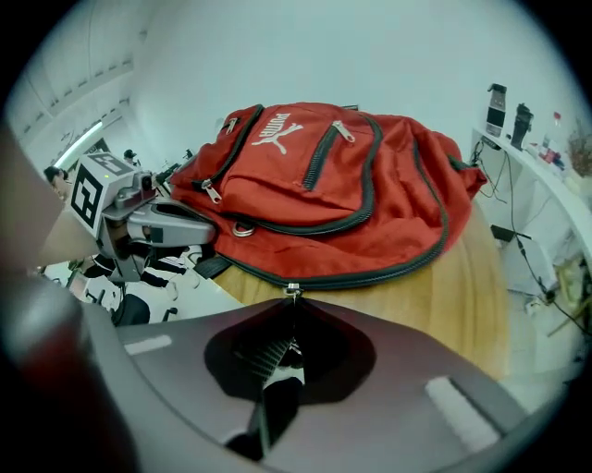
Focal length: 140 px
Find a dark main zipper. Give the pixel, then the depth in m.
(408, 266), 0.094 metres
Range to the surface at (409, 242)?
In camera coordinates, the surface at (409, 242) has a depth of 0.099 metres.
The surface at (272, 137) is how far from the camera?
The estimated depth of the surface at (272, 137) from the camera is 0.147 metres.
